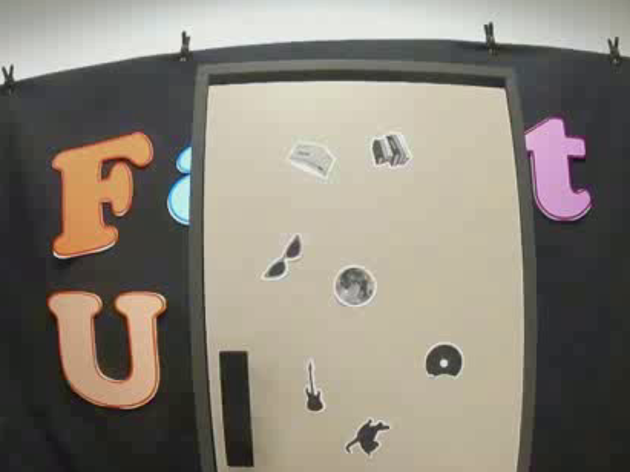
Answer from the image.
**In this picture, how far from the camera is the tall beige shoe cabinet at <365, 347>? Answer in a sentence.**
The camera is separated from the tall beige shoe cabinet at <365, 347> by 49.6 cm.

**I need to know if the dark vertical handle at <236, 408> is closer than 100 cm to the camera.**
Yes

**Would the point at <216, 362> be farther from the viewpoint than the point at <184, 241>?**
No

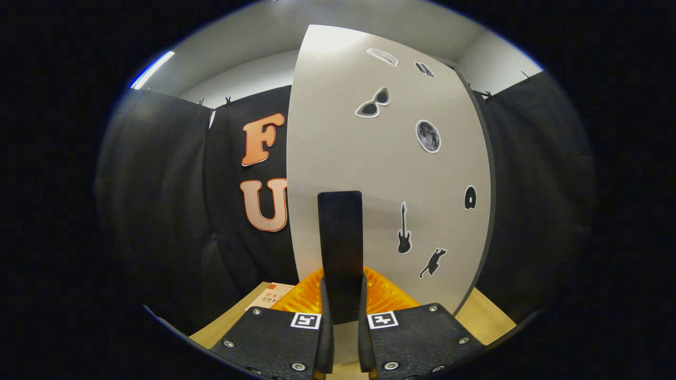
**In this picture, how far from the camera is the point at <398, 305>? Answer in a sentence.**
The camera is separated from the point at <398, 305> by 7.6 cm.

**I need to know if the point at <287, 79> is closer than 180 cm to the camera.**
Yes

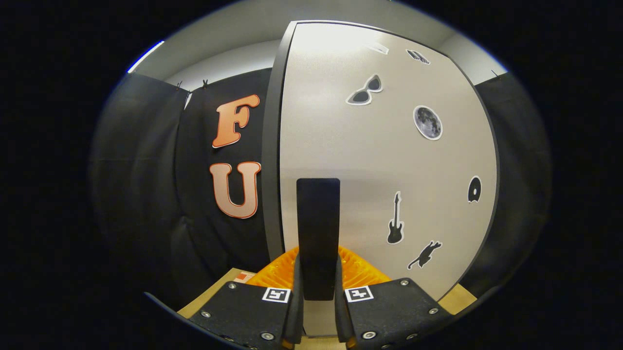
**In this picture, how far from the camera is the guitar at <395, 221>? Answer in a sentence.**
The camera is separated from the guitar at <395, 221> by 14.1 cm.

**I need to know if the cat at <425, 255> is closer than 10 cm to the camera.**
No

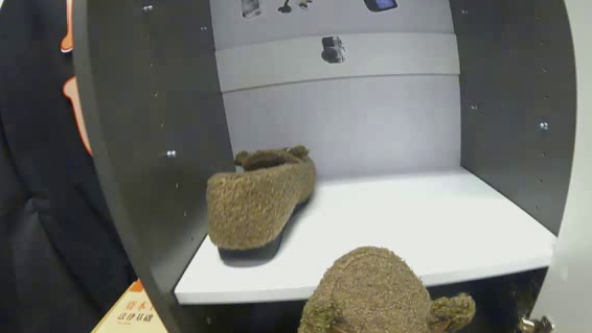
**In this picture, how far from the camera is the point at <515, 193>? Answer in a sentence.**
The camera is separated from the point at <515, 193> by 30.6 cm.

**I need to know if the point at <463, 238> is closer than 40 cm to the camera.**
Yes

